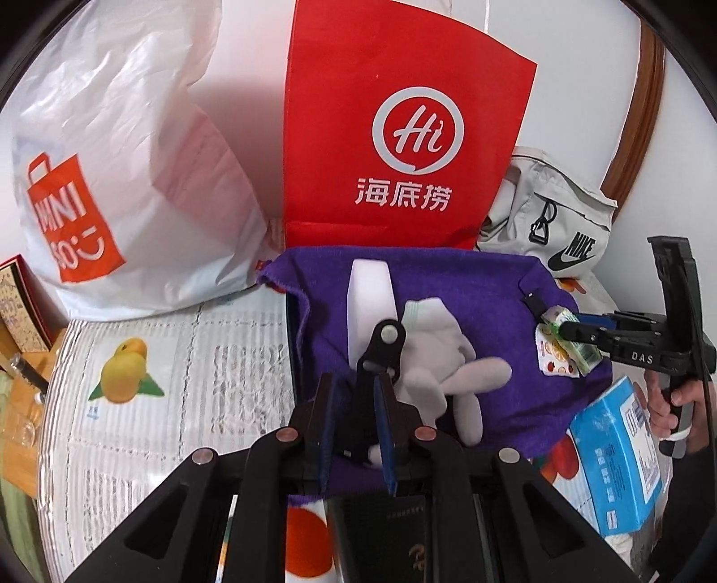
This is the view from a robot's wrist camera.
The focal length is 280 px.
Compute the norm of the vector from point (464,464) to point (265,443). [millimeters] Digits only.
58
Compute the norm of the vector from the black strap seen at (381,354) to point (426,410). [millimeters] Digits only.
45
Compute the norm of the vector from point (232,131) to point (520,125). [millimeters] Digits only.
315
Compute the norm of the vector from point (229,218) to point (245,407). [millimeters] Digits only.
147
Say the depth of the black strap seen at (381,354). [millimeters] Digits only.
171
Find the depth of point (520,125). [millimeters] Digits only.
193
